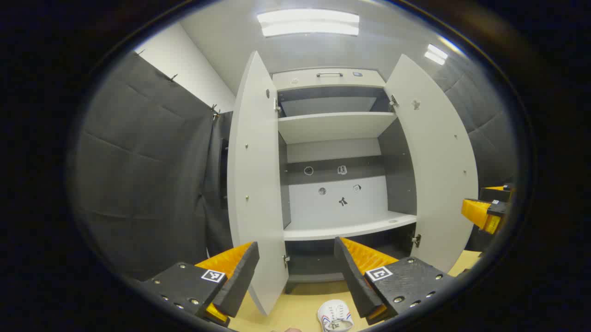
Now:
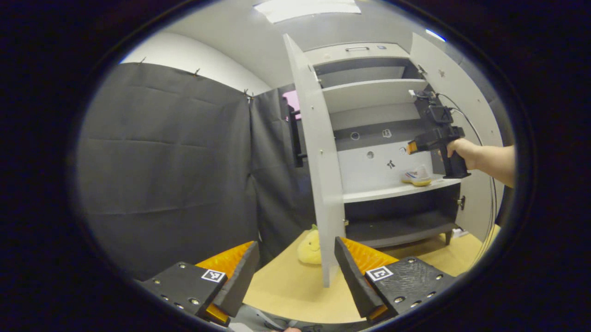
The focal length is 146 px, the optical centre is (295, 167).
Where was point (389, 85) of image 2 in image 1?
[354, 118]
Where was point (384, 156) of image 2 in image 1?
[337, 193]
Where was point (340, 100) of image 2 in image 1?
[299, 132]
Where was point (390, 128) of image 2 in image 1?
[346, 165]
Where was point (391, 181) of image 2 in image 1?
[341, 220]
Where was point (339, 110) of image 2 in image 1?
[297, 142]
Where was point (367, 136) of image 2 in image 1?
[321, 171]
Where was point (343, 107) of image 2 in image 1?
[302, 139]
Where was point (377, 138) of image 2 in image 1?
[331, 174]
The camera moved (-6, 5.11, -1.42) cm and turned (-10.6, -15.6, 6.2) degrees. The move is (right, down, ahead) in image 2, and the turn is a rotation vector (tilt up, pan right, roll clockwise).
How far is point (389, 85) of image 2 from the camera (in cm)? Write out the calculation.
In image 1: (354, 118)
Lens distortion: too large to triangulate
Estimated depth ≈ 46.2 cm
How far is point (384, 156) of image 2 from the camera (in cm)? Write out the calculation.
In image 1: (337, 193)
Lens distortion: too large to triangulate
Estimated depth ≈ 66.1 cm
